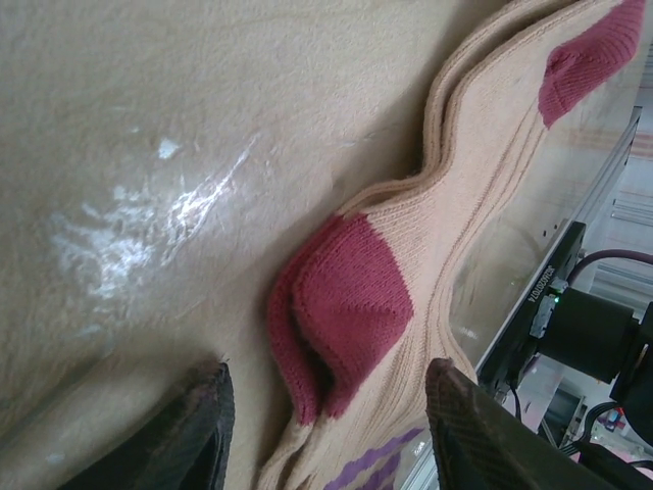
1. Depth ordering question: the surface at column 534, row 52 in front of the surface at column 50, row 159 relative to the camera? Reply YES or NO.
NO
2. Compute the depth of the surface at column 261, row 461 in camera coordinates. Answer in a sentence.
Relative to the camera, the surface at column 261, row 461 sits at a depth of 4.8in.
3. How much distance separates the camera from the surface at column 438, row 116? Answer in a sentence.
The surface at column 438, row 116 is at a depth of 4.7in.
4. How far do you reckon the surface at column 50, row 159 is from the surface at column 482, row 124? Answer in a sentence.
The real-world distance between the surface at column 50, row 159 and the surface at column 482, row 124 is approximately 4.9in.
